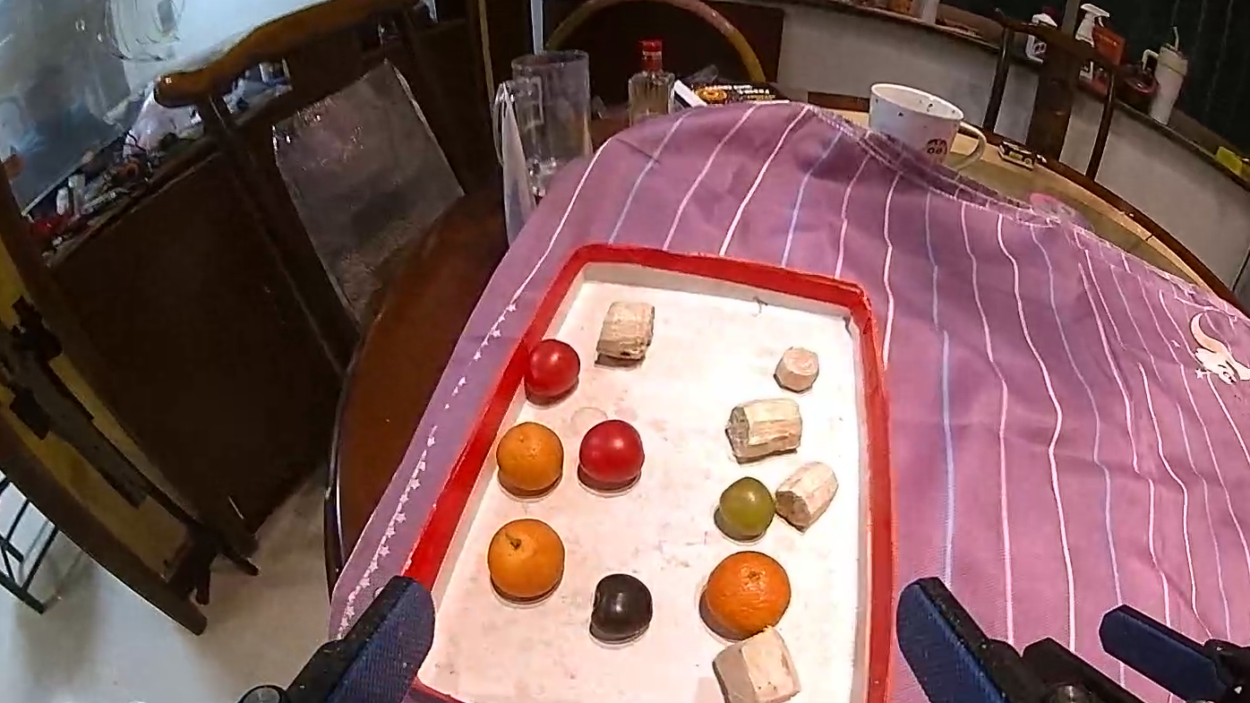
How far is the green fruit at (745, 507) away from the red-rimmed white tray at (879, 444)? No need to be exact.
Roughly 82 mm.
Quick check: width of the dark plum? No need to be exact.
Just about 26 mm.
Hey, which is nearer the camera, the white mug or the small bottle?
The white mug.
